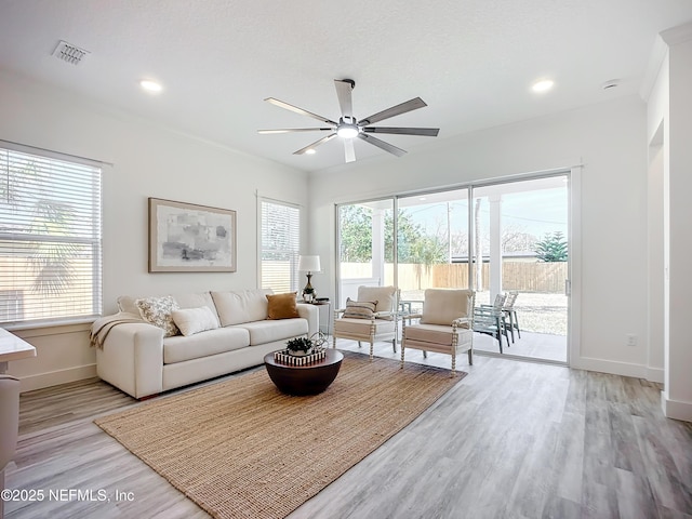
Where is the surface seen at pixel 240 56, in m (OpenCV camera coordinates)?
(-0.88, -1.70, 2.86)

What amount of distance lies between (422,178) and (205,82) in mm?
3131

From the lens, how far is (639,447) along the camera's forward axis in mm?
2209

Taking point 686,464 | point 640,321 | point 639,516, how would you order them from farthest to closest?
1. point 640,321
2. point 686,464
3. point 639,516

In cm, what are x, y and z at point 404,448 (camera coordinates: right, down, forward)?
(38, 122, 221)

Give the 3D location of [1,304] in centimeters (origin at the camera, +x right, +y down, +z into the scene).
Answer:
(-311, 41, 309)

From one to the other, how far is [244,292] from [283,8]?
11.2 ft

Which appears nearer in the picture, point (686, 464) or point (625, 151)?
point (686, 464)

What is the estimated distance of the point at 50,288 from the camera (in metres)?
3.37

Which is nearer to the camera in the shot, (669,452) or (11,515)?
(11,515)

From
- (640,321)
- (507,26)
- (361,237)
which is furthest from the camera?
(361,237)

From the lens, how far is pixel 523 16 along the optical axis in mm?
2400

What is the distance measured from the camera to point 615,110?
12.1 feet

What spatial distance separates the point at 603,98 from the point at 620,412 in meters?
3.14

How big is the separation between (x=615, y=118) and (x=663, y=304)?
79.1 inches

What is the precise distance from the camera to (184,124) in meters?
4.23

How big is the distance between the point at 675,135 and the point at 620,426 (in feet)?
7.42

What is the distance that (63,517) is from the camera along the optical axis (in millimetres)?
1597

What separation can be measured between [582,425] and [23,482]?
3541 millimetres

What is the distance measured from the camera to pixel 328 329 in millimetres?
6059

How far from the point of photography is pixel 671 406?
2623 mm

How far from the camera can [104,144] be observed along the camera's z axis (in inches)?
147
